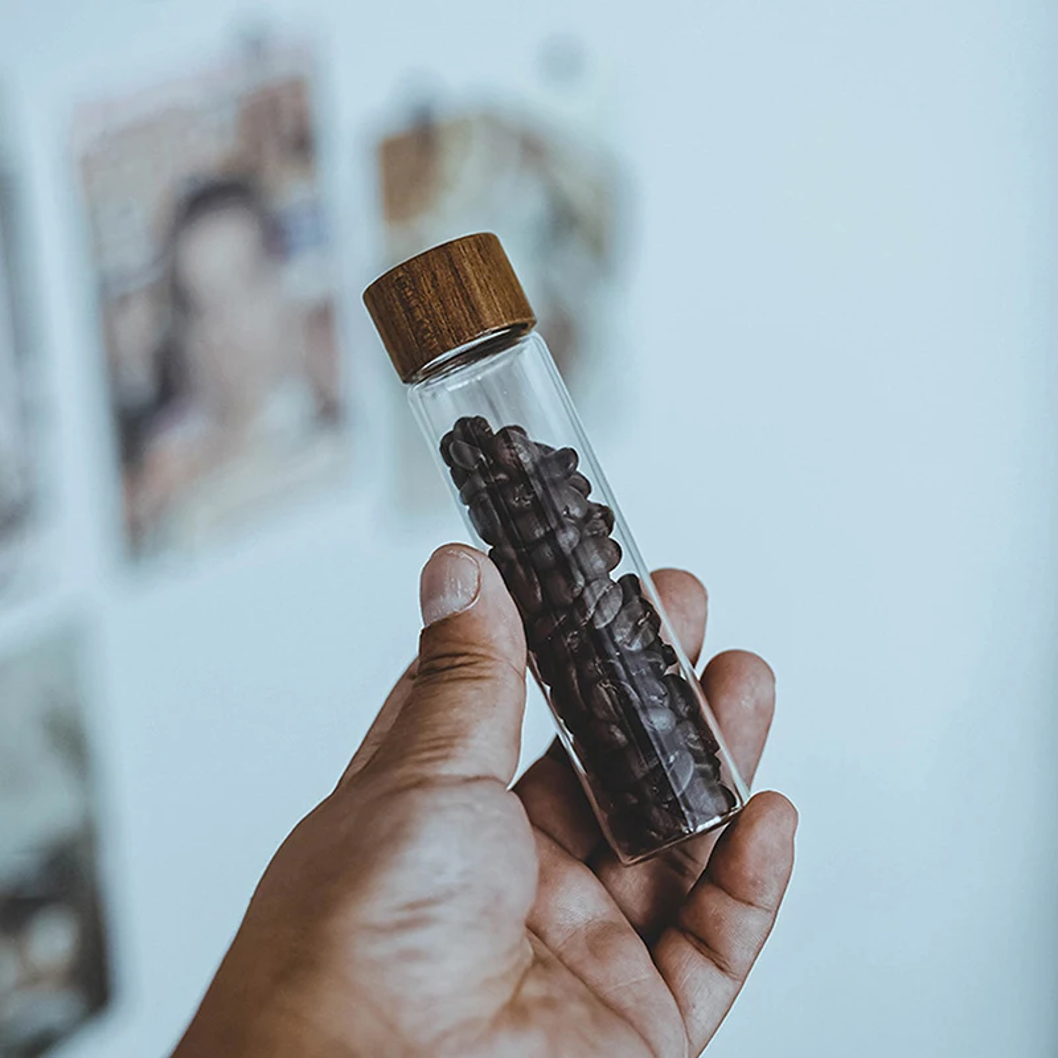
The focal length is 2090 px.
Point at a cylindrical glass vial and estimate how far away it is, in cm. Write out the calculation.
Pixel: (554, 548)
Edge pixels: (427, 251), (687, 833)
Span in pixels = √((687 - 427)² + (833 - 251)²) = 637 px
True span ≈ 12.4 cm
Depth = focal length × true span / span in pixels = 2090 × 12.4 / 637 = 40.7 cm
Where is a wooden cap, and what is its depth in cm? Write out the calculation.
Pixel: (446, 302)
Edge pixels: (378, 329), (513, 274)
Span in pixels = √((513 - 378)² + (329 - 274)²) = 146 px
True span ≈ 2.7 cm
Depth = focal length × true span / span in pixels = 2090 × 2.7 / 146 = 38.7 cm
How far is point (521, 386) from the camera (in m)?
0.411
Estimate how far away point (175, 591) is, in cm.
52.6
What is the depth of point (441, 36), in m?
0.576
